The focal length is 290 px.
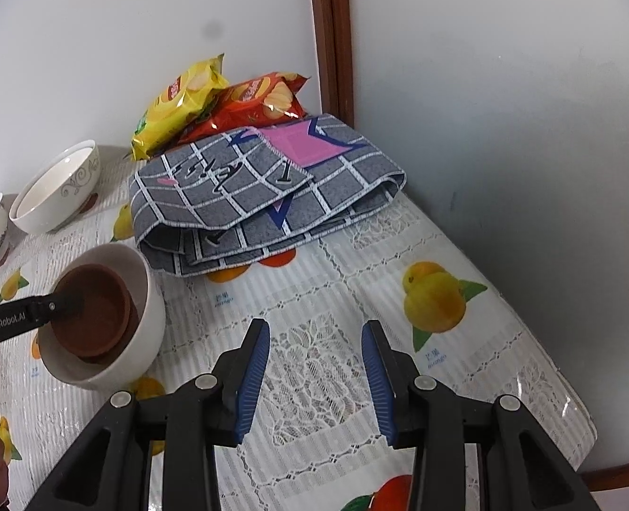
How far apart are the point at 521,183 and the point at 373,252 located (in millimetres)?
206

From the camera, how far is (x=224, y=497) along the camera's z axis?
13.3 centimetres

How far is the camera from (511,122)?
245 mm

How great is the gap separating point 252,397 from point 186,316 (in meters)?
0.167

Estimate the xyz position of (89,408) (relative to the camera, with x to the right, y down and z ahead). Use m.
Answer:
(-0.194, 0.132, 0.167)

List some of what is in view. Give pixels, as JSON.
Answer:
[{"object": "white bowl", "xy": [144, 310]}]

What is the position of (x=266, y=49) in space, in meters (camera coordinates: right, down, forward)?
(-0.091, -0.385, 0.439)

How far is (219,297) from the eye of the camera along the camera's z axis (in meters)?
0.235

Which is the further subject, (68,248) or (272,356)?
(68,248)

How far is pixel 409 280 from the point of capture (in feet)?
0.761

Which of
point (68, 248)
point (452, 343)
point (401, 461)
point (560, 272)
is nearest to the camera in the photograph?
point (401, 461)

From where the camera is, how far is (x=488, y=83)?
0.247 metres

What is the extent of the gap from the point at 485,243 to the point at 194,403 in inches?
16.04

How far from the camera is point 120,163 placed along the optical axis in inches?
16.55

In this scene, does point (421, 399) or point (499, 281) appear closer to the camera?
point (421, 399)

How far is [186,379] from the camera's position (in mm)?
190

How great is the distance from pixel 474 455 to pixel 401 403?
0.460 feet

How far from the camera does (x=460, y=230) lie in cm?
40.6
